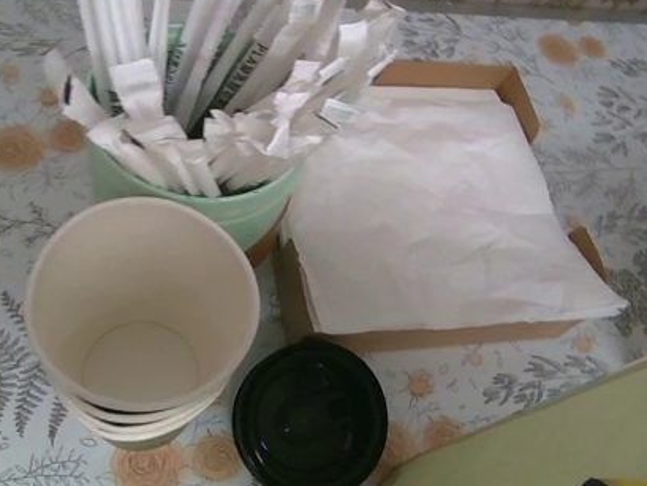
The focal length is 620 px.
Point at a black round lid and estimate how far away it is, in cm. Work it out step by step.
Pixel: (310, 406)
Opposite edges: (243, 457), (380, 388)
Size in pixels = √((380 - 243)² + (457 - 388)²) = 153 px
True size ≈ 8.9 cm
Depth = focal length × true size / size in pixels = 620 × 8.9 / 153 = 36.1 cm
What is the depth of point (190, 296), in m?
0.302
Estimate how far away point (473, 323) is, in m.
0.370
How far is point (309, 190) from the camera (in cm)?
41.0
